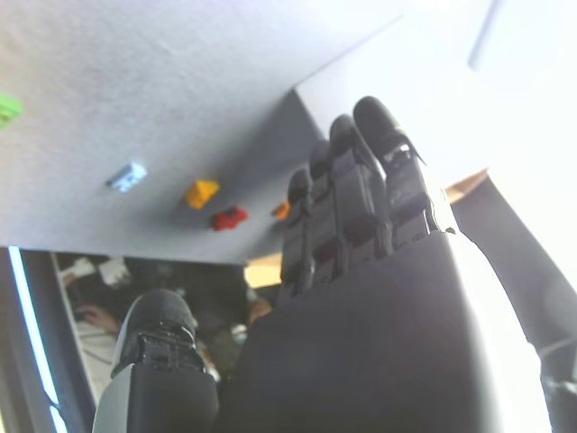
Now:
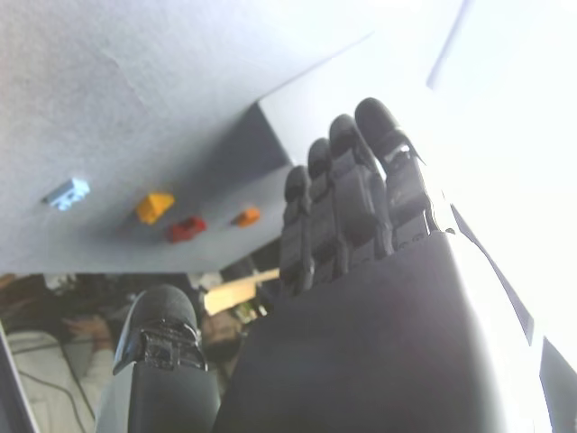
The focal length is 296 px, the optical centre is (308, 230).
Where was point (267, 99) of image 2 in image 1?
[303, 85]
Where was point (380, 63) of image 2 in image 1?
[415, 42]
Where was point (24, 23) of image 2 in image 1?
[96, 17]
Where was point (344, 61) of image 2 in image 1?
[379, 43]
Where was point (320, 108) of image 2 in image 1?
[355, 90]
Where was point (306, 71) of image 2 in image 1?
[341, 55]
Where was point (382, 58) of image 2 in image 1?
[417, 37]
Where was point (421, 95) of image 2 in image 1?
[458, 70]
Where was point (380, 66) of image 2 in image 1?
[414, 45]
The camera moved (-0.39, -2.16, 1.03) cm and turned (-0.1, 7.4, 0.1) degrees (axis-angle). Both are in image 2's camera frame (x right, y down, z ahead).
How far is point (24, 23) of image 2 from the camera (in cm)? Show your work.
In image 1: (96, 17)
Lens distortion: too large to triangulate
Depth: about 14.4 cm
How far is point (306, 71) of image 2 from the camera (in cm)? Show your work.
In image 1: (341, 55)
Lens distortion: small
With the camera's turn undone = (341, 55) rotated by (0.1, -7.4, -0.1) degrees = (302, 55)
Shift in y = 55 - 71 = -16 px
Pixels from centre = 55 - 230 = -175 px
Depth = (focal length * move down - pixels from centre * move ahead) / shift = (296 * (-2.16) - (-175) * 1.03) / (-16) = (-639.36 - (-180.25)) / (-16) = -459.11 / (-16) = 28.7 cm
